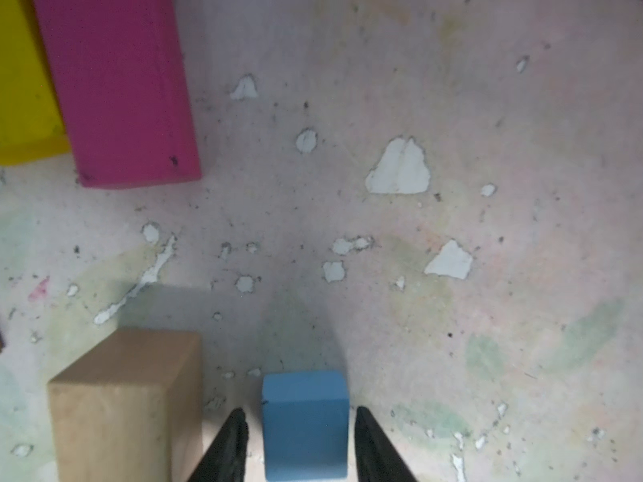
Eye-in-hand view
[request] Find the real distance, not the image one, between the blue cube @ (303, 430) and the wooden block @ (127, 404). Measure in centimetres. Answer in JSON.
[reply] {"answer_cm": 5.0}
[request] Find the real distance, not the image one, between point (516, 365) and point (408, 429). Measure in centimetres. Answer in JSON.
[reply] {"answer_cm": 4.7}
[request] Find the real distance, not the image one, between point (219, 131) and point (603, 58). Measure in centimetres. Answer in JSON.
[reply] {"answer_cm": 11.9}
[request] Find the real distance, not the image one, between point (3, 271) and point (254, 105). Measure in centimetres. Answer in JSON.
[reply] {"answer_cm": 9.2}
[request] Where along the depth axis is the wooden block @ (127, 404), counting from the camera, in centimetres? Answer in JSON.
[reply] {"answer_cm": 6.2}
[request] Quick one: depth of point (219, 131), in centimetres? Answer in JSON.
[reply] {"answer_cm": 8.0}
